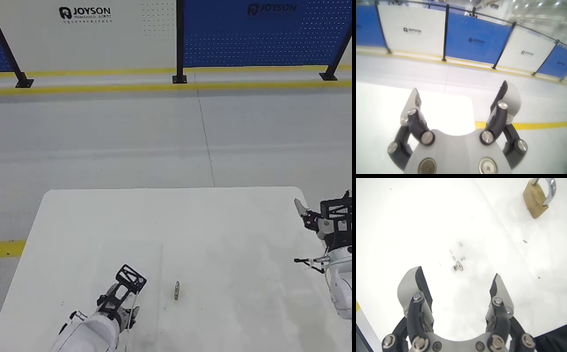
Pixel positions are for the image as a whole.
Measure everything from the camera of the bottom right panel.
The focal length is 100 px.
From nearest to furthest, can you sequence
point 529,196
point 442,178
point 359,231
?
point 529,196 → point 442,178 → point 359,231

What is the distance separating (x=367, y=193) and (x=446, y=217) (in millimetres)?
249

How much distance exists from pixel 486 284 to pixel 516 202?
0.145 metres

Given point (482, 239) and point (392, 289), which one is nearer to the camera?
point (482, 239)

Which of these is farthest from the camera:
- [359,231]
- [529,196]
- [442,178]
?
[359,231]

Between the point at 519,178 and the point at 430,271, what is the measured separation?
22.8cm

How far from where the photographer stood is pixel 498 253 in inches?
7.00

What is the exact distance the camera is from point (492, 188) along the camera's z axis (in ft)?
0.580

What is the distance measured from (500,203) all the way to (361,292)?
43.3 cm

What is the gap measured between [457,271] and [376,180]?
0.312m

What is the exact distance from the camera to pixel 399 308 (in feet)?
0.815

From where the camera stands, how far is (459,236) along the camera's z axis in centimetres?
19.6

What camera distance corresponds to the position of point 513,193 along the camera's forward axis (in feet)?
0.553

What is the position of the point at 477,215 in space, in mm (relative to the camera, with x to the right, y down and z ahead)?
(28, -87, 185)

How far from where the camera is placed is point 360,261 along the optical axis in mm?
281

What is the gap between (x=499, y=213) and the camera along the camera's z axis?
0.575 ft

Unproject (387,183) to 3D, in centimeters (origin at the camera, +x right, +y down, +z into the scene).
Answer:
(-17.5, -19.5, 23.9)

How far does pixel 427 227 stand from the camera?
0.213 metres

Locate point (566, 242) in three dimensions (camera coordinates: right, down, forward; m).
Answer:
(0.165, -0.036, 0.150)

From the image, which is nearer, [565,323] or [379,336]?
[565,323]

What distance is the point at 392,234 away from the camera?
241mm

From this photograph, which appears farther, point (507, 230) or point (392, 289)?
point (392, 289)

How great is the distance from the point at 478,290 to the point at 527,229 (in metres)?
0.134
